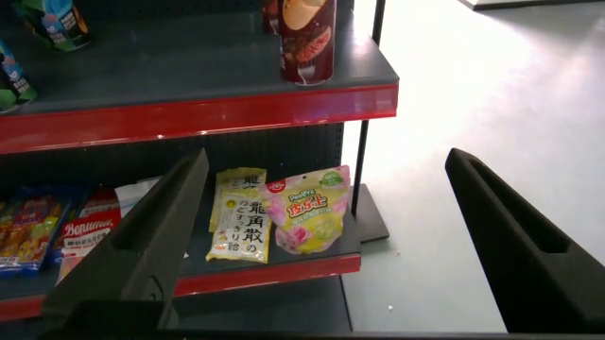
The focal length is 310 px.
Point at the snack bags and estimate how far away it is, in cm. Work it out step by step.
Position in the image: (283, 212)
Opposite edges: (273, 222), (347, 204)
Size in pixels = sqrt((347 - 273)**2 + (222 - 204)**2) = 76 px
Physical size ~ 15.4 cm
Depth = focal length * physical size / size in pixels = 310 * 15.4 / 76 = 62.8 cm
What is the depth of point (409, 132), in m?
1.677
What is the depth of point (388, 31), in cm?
237.3
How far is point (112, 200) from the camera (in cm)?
77.1
